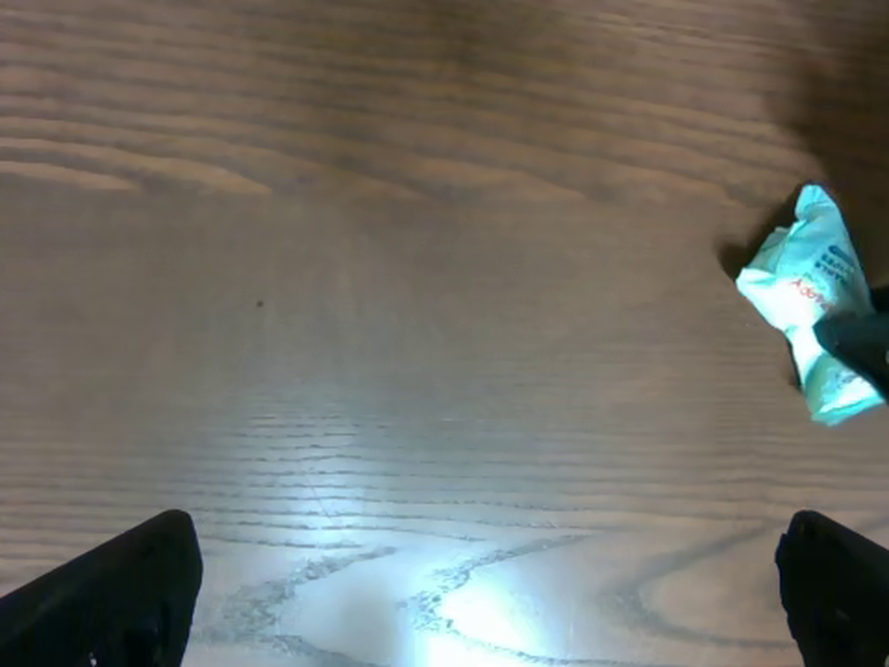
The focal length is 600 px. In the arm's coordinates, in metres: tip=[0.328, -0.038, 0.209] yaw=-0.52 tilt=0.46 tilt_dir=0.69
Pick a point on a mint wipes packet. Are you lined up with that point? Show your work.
Mint wipes packet: pixel (802, 280)
Spot straight below the gripper: (409, 388)
Gap right in the image ≈ 0.202 m
Gap up in the image ≈ 0.058 m
Image right, in the arm's axes = (cos(yaw), sin(yaw)) = (cos(-0.52), sin(-0.52)) = (0.868, -0.497)
Image up, in the arm's axes = (-sin(yaw), cos(yaw)) = (0.497, 0.868)
Move = gap right * image right + gap up * image up = 0.202 * (0.868, -0.497) + 0.058 * (0.497, 0.868) = (0.204, -0.050) m
New position = tip + move = (0.328, -0.038) + (0.204, -0.050) = (0.532, -0.088) m
Distance to move = sqrt(0.204^2 + (-0.050)^2) = 0.210 m
Lined up (within 0.02 m)? 0.210 >= 0.02, so no
